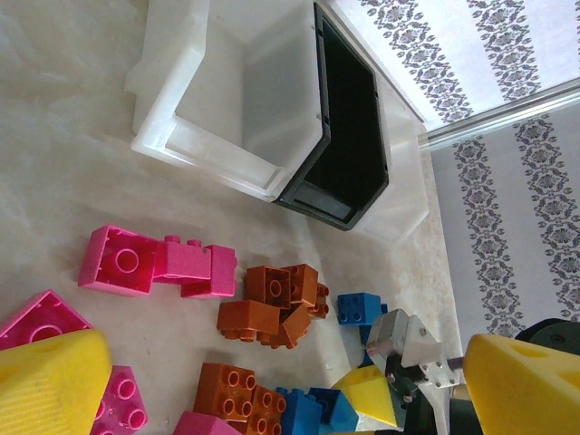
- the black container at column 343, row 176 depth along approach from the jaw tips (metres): 0.301
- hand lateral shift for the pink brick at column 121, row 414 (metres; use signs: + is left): 0.081
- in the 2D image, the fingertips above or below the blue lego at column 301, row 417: above
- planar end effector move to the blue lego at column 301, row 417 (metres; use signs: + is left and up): -0.011, -0.168
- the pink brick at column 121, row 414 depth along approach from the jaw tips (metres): 0.044
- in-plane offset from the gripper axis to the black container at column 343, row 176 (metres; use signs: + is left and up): -0.061, -0.055
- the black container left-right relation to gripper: right
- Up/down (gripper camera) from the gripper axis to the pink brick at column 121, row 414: down
